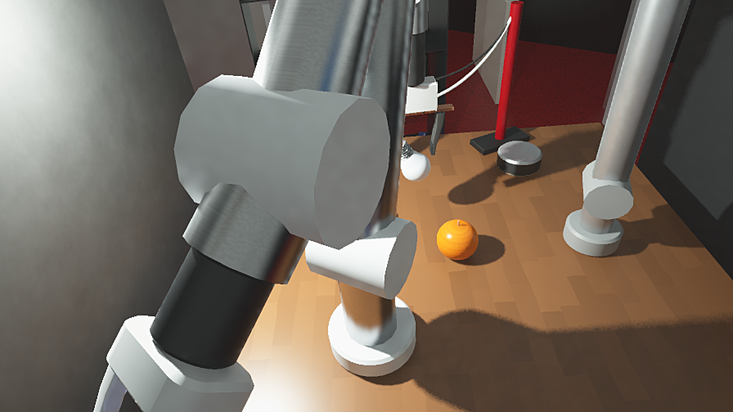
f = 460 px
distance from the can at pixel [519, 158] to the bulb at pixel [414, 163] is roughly 10.2 inches
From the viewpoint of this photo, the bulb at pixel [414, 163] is 29.5 inches away.
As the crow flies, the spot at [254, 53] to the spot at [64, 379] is 67.4 inches.
